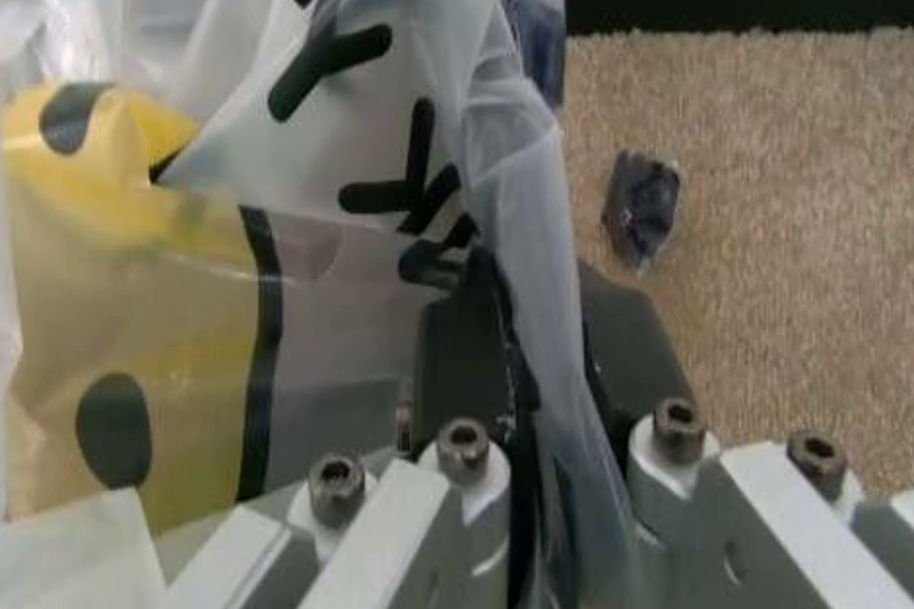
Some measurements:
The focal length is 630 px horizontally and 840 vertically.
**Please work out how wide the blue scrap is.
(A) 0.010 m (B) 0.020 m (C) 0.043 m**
(C)

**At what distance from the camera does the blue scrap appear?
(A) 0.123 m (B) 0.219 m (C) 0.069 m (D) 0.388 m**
(D)

